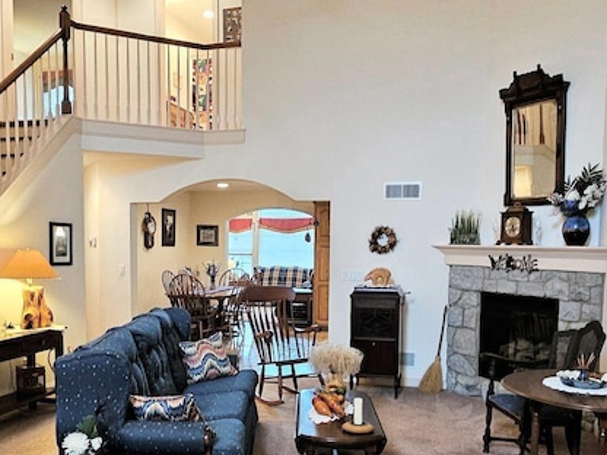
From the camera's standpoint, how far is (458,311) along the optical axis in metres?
6.23

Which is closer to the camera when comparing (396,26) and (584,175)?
(584,175)

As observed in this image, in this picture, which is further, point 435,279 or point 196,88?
point 196,88

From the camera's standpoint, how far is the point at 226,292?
843cm

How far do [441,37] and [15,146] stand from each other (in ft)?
14.6

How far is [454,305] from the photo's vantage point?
6.28 meters

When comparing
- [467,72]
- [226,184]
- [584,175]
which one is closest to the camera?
[584,175]

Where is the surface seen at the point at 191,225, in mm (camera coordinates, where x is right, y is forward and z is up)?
(-2007, 10802, -30)

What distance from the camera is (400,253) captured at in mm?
6643

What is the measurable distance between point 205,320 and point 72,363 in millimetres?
4561

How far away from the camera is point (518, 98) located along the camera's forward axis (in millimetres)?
6004

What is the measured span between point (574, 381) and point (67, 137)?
518 cm

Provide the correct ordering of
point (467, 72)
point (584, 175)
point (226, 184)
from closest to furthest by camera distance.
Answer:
point (584, 175) < point (467, 72) < point (226, 184)

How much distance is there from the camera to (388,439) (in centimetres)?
469

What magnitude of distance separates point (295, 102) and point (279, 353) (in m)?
3.05

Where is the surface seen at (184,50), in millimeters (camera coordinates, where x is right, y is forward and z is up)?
(-1605, 8369, 2297)

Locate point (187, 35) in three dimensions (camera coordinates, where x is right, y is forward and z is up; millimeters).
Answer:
(-2101, 11259, 3341)

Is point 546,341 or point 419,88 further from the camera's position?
point 419,88

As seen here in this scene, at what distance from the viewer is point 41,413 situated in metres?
5.31

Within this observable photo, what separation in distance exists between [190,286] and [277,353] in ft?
7.05

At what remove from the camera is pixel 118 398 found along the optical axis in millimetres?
3097

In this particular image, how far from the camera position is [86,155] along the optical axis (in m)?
7.25

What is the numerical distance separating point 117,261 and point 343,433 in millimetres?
5512
